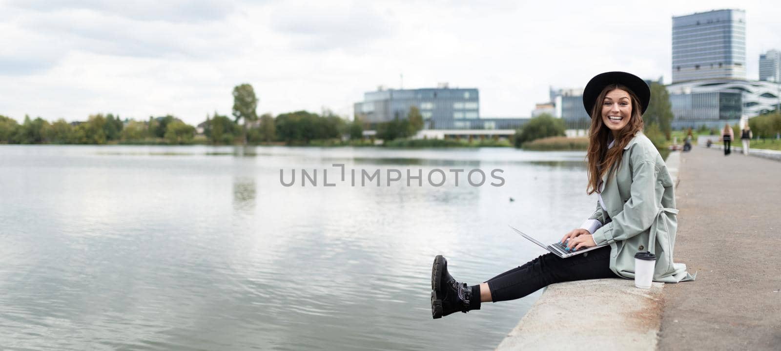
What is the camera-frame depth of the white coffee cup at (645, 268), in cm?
455.5
